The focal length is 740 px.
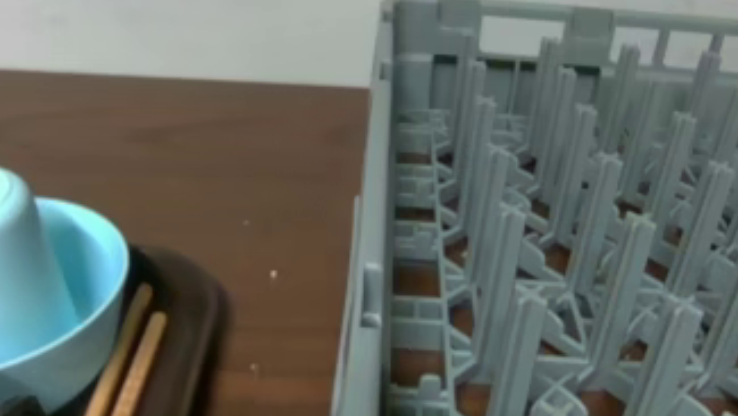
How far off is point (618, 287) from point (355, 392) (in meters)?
0.151

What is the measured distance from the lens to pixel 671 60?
1.692ft

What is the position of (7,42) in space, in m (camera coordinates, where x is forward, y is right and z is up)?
(0.593, -0.288, 0.133)

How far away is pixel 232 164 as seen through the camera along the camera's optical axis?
0.497 meters

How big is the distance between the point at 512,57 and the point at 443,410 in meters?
0.291

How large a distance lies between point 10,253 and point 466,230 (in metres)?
0.233

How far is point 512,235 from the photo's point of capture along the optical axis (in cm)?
29.3

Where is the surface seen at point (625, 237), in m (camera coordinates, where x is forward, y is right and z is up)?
(0.294, 0.104, -0.012)

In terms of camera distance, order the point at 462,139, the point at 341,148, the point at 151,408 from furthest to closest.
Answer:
the point at 341,148
the point at 462,139
the point at 151,408

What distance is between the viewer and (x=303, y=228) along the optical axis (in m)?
0.438

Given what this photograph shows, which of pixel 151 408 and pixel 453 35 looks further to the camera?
pixel 453 35

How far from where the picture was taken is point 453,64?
1.694 feet

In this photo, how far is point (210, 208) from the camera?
0.451 meters

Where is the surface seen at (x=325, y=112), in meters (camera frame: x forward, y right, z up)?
(0.575, -0.033, 0.075)

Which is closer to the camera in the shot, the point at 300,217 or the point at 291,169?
the point at 300,217

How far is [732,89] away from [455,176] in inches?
7.02

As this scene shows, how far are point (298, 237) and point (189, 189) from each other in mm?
86

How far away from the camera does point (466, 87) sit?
502mm

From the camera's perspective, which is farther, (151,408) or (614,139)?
(614,139)

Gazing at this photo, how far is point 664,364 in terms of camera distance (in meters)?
0.257

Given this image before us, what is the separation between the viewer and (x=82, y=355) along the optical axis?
0.956 ft

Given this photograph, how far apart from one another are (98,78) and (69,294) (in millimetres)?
331

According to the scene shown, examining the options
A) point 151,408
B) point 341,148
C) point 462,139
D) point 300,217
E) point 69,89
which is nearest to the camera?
point 151,408
